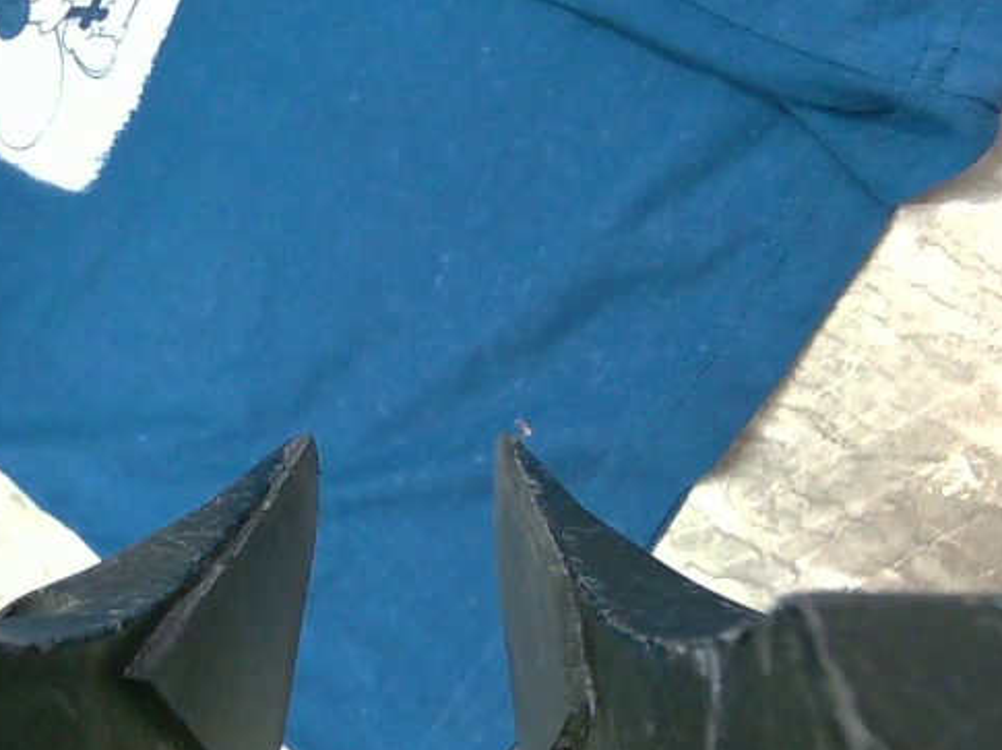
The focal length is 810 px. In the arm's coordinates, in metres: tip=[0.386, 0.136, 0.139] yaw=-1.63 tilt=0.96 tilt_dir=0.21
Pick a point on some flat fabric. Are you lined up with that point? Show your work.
Flat fabric: at (436, 199)
Where the gripper would land if it went straight down: (555, 428)
Offset right in the image ≈ -0.041 m
Offset up in the image ≈ 0.079 m
Image right, in the arm's axes = (cos(yaw), sin(yaw)) = (cos(-1.63), sin(-1.63)) = (-0.059, -0.998)
Image up, in the arm's axes = (-sin(yaw), cos(yaw)) = (0.998, -0.059)
Move = offset right * image right + offset up * image up = -0.041 * (-0.059, -0.998) + 0.079 * (0.998, -0.059) = (0.081, 0.036) m
New position = tip + move = (0.386, 0.136) + (0.081, 0.036) = (0.467, 0.172) m
Distance to move = sqrt(0.081^2 + 0.036^2) = 0.089 m
Lined up (within 0.02 m)? 0.089 >= 0.02, so no
